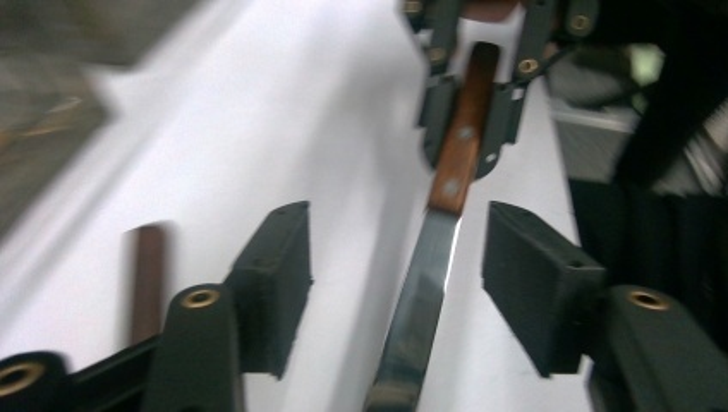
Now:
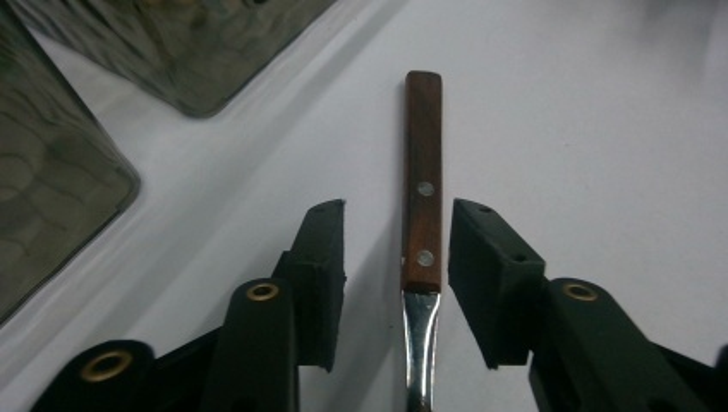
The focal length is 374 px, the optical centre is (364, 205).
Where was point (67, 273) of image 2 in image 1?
out of view
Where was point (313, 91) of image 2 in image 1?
[48, 268]
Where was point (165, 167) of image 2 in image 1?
out of view
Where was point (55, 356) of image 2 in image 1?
out of view
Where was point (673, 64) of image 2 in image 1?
[413, 128]
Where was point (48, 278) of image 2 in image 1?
out of view
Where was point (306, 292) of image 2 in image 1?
on the gripper
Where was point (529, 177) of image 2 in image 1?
hidden
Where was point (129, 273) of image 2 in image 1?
out of view
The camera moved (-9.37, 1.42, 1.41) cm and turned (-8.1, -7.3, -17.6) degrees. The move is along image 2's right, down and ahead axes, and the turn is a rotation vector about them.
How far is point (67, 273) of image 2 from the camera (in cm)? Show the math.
Same point in image 1: out of view, so can't triangulate
Depth: about 12.0 cm
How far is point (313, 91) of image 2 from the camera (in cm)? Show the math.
Same point in image 1: (48, 268)
Lens distortion: small
Corrected for the turn = (48, 268) rotated by (8.1, 7.3, 17.6) degrees = (125, 129)
Disparity in x = 125 - 313 = -188 px
Pixels from centre = 125 - 364 = -239 px
Depth = (focal length * move right - pixels from centre * move ahead) / disparity = (374 * (-9.37) - (-239) * 1.41) / (-188) = (-3504.38 - (-336.99)) / (-188) = -3167.39 / (-188) = 16.8 cm
